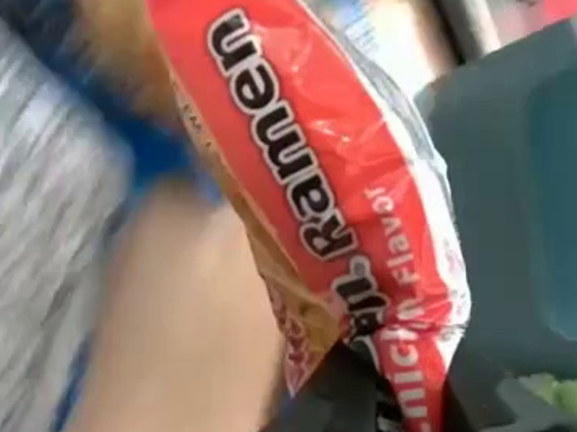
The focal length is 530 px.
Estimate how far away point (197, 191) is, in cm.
19.3
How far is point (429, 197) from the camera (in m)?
0.082
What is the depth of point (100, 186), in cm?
15.9
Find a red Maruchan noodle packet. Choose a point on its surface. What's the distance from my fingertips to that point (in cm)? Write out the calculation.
Where the fingertips would meet: at (373, 347), depth ≈ 10.9 cm
Red Maruchan noodle packet: at (303, 126), depth ≈ 8.0 cm
Forward = object depth - fingertip depth = 8.0 - 10.9 = -2.9 cm
Right of the fingertips ≈ -1.3 cm
Down from the fingertips ≈ -3.8 cm
Straight-line distance = √(forward² + right² + down²) = √((-2.9)² + (-1.3)² + (-3.8)²) = 5.0 cm
